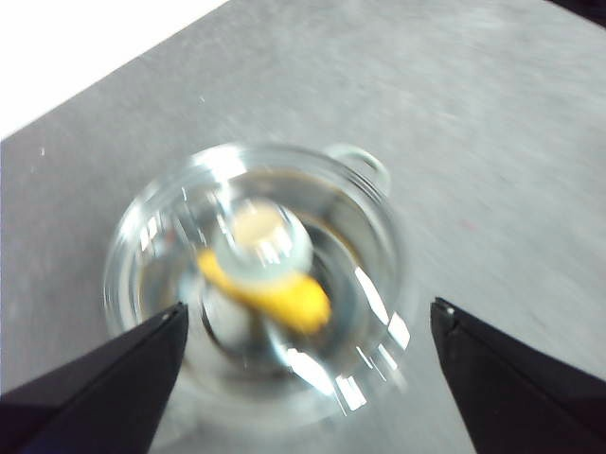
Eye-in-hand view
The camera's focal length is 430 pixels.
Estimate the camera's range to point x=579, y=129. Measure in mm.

591 millimeters

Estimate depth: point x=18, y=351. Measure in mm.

445 millimeters

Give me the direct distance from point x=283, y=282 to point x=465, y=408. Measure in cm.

21.0 centimeters

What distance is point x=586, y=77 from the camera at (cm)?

63.8 centimeters

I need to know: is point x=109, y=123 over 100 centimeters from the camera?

no

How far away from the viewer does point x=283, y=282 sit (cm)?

31.2 centimeters

